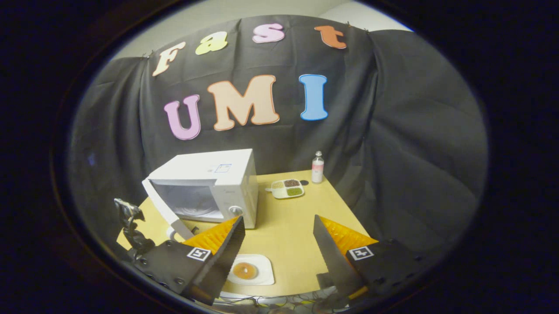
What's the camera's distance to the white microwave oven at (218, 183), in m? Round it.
0.37 metres
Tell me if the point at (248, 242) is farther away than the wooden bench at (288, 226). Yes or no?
no
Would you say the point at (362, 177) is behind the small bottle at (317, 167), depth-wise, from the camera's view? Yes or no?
yes
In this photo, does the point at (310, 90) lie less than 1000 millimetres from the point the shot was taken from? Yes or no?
yes
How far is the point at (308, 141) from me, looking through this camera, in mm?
805 millimetres
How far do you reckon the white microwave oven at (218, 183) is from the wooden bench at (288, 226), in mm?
318 millimetres
